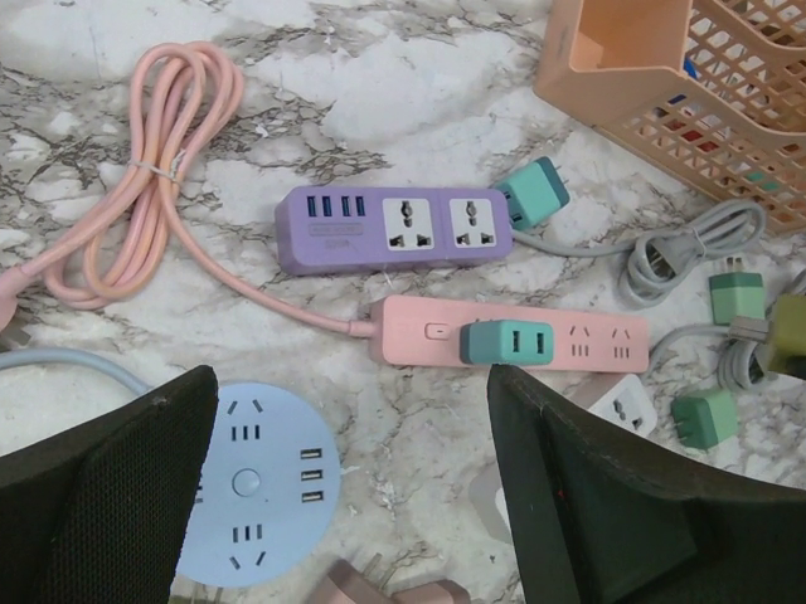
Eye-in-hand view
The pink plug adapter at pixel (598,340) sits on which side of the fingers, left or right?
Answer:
Right.
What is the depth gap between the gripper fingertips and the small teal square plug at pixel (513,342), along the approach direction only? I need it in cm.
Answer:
~10.8 centimeters.
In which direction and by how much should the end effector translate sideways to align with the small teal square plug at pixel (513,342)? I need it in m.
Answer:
0.087 meters right.
